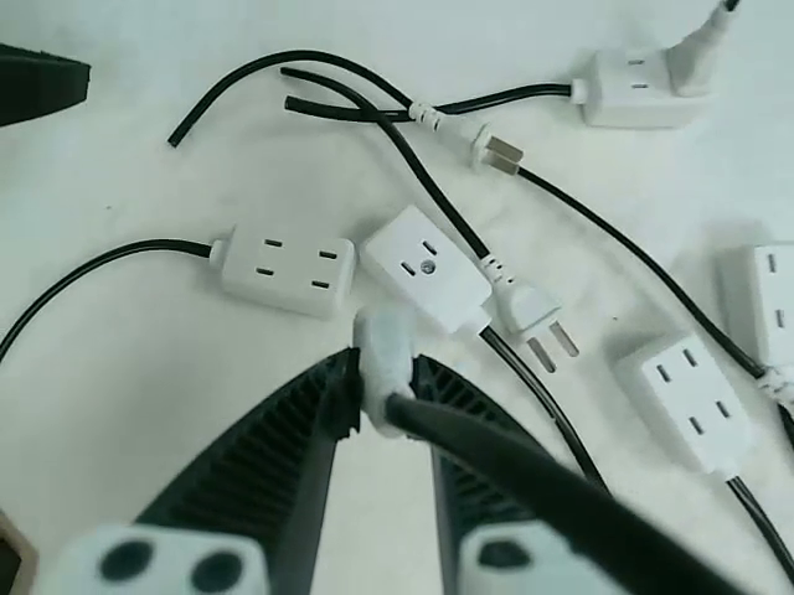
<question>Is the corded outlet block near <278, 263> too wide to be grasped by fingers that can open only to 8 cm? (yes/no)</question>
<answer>no</answer>
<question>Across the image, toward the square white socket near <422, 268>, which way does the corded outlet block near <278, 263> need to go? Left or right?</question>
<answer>right</answer>
